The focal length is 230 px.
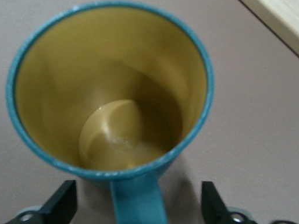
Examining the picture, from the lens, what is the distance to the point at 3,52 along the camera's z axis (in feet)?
0.699

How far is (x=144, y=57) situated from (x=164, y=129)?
0.069m

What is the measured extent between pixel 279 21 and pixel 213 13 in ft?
0.225

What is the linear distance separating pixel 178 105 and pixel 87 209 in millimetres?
96

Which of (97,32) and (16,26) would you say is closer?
(97,32)

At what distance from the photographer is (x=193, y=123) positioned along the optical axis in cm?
9.7

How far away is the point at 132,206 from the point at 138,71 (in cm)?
8.4

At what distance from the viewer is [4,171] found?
16.7cm

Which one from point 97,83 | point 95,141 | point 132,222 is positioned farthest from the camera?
point 95,141

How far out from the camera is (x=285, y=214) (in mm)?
161

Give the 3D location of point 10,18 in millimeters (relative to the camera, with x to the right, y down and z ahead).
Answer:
(-143, -96, 232)

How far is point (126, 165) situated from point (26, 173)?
7.4cm

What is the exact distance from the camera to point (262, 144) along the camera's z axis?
18.3cm

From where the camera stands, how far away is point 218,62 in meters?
0.218

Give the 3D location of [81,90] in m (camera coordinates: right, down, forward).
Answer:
(-0.044, -0.014, 0.147)

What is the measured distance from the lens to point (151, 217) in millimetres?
99

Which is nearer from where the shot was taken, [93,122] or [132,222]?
[132,222]

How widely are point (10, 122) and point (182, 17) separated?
0.639 feet

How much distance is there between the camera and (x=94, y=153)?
174 mm

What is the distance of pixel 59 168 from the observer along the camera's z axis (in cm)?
7.9

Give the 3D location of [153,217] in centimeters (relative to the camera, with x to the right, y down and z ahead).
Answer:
(0.2, 4.6, 9.9)

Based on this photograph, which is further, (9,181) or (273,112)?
(273,112)

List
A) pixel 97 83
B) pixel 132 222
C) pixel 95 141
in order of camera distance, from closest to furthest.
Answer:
pixel 132 222 < pixel 97 83 < pixel 95 141
